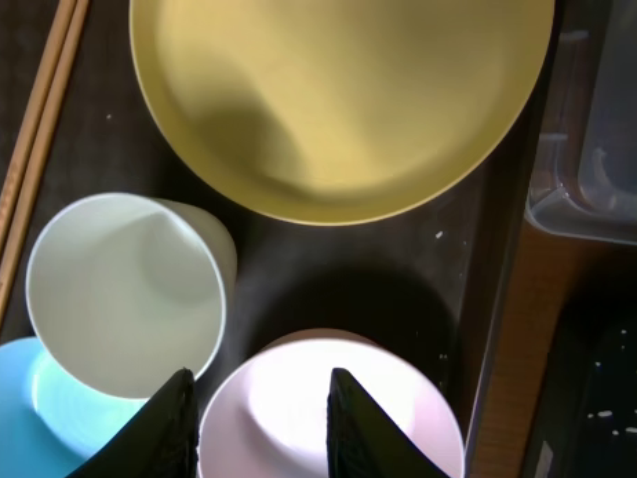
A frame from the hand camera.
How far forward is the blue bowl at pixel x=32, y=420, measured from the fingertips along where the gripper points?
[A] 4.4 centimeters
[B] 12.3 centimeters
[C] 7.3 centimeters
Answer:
[B]
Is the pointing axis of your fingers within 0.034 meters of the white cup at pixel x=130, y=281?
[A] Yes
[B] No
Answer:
[B]
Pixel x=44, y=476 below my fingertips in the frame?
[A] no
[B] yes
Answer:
[B]
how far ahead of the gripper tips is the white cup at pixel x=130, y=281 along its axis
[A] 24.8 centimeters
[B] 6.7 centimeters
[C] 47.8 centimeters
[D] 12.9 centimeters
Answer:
[D]
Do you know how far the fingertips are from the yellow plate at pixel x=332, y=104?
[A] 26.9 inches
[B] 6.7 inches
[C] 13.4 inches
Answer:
[B]
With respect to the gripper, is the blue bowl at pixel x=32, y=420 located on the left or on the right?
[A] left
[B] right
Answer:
[A]
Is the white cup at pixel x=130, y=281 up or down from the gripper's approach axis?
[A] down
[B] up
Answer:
[A]
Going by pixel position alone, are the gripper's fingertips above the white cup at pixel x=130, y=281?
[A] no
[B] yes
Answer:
[A]
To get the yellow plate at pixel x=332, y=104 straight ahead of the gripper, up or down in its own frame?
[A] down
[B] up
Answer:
[B]
